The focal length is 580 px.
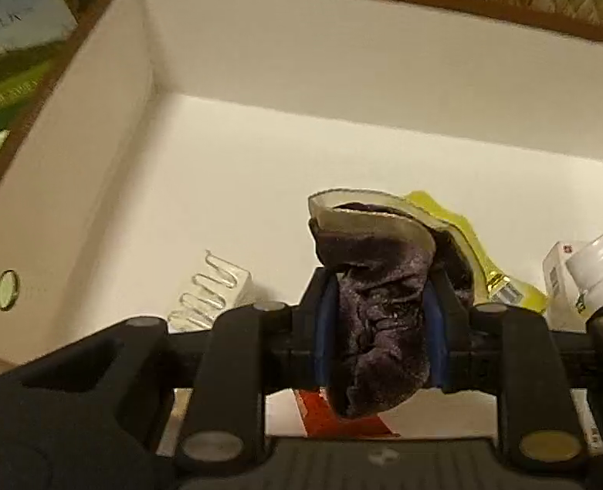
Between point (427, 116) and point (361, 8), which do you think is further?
point (427, 116)

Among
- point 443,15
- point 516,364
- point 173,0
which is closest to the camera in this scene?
point 516,364

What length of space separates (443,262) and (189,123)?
28.3cm

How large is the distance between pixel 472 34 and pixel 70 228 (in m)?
0.257

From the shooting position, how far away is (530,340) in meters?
0.089

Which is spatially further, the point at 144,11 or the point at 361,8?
the point at 144,11

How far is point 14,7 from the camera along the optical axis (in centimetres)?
30.9

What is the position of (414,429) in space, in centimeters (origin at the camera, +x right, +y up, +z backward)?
(5.6, -9.8, -28.6)

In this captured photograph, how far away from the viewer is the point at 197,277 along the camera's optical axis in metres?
0.281

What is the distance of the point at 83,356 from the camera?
0.091 metres

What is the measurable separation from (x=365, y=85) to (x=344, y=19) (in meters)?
0.054

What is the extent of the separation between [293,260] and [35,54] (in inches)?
8.73

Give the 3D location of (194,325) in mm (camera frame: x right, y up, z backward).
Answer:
(-51, -39, -270)

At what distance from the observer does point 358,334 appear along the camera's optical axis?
142 mm

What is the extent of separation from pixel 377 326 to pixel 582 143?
298mm

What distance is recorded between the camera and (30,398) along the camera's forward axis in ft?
0.237

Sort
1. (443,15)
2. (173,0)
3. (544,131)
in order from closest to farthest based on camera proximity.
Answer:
1. (443,15)
2. (173,0)
3. (544,131)

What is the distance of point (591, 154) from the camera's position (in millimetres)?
372

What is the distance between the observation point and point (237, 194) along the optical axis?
0.361 metres

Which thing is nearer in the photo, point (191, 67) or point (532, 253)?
point (532, 253)

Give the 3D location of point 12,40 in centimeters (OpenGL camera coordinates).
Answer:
(-19.5, 12.3, -32.8)

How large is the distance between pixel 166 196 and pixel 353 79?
0.463 ft

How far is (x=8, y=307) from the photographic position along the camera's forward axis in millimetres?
254
